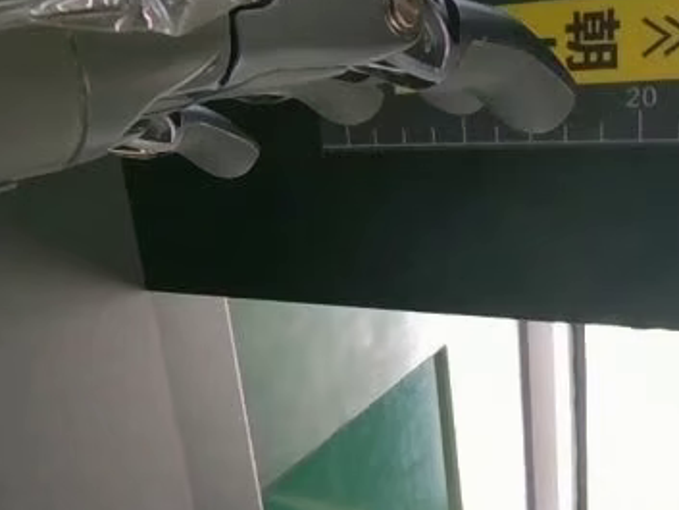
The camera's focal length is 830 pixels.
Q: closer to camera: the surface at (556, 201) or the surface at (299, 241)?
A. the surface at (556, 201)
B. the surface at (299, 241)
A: A
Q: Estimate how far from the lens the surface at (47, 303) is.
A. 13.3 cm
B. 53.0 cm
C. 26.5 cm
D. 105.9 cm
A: C
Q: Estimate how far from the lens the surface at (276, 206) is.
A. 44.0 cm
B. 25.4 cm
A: B
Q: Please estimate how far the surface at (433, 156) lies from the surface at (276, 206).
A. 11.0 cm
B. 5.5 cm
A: B
